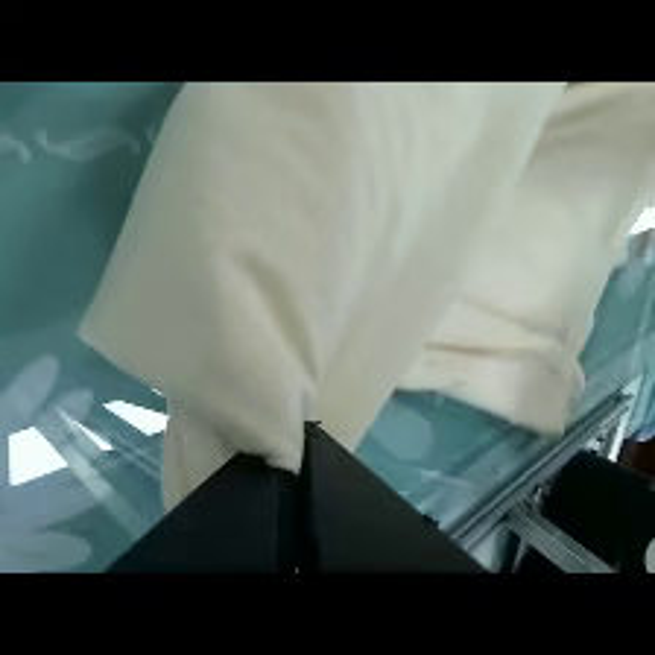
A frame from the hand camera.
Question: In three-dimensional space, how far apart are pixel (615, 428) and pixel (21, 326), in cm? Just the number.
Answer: 70.8

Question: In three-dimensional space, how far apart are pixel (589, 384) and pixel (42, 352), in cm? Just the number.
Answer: 56.8

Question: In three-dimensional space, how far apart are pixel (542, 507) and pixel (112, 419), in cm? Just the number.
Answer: 48.8

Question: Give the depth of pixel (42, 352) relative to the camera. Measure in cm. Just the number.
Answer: 21.3

